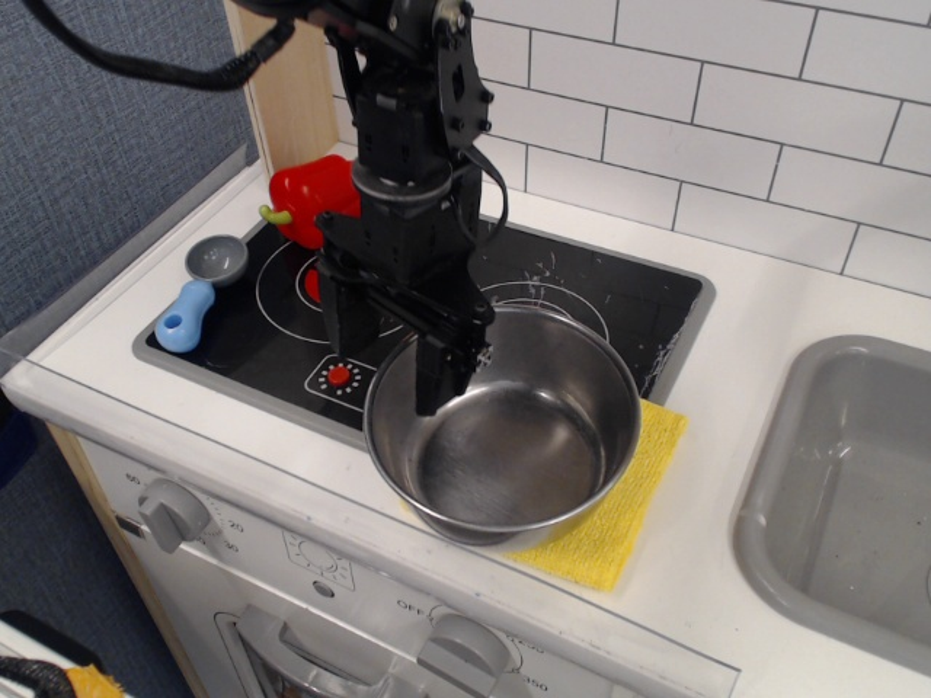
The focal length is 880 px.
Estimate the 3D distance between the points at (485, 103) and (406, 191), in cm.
4.7
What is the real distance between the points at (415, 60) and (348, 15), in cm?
3.5
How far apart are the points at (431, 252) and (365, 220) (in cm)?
3.0
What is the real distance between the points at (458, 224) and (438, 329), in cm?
4.5
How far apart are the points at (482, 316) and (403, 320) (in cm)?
4.8
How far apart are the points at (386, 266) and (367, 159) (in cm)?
4.8
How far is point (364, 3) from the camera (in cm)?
26.1
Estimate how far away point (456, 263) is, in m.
0.377
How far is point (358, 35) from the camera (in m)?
0.272
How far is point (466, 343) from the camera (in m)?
0.366
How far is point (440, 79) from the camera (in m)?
0.302
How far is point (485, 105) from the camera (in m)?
0.344
